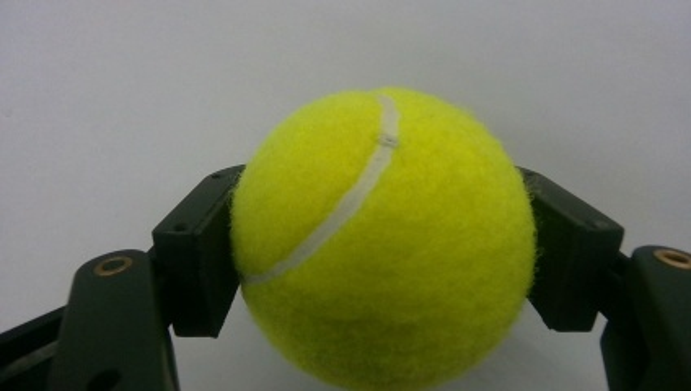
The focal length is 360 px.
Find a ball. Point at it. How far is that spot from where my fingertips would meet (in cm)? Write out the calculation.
Where the fingertips would meet: at (372, 215), depth ≈ 11.2 cm
Ball: at (382, 230), depth ≈ 6.2 cm
Ahead = object depth − fingertip depth = 6.2 − 11.2 = -5.0 cm
Right of the fingertips ≈ -0.2 cm
Down from the fingertips ≈ 0.0 cm
Total distance = √(ahead² + right² + down²) = √((-5.0)² + (-0.2)² + 0.0²) = 5.0 cm
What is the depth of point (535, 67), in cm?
14.6
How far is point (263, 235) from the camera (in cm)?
7.1
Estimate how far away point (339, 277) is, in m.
0.063
